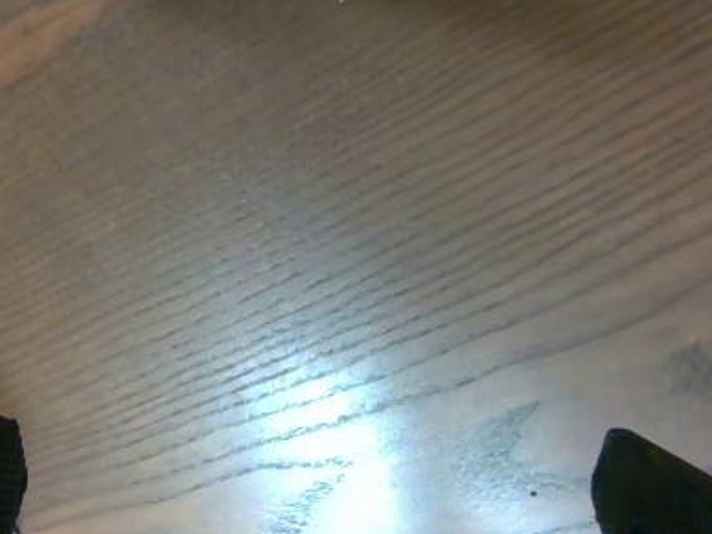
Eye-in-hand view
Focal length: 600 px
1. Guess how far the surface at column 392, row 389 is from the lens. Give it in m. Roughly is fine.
about 0.22 meters
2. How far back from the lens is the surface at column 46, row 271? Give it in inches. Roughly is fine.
about 8 inches
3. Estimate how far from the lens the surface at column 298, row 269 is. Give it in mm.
about 210 millimeters
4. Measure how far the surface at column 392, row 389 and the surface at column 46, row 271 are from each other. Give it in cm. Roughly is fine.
about 14 centimeters
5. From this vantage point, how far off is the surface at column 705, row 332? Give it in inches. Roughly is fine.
about 8 inches
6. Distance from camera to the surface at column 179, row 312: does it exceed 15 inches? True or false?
false
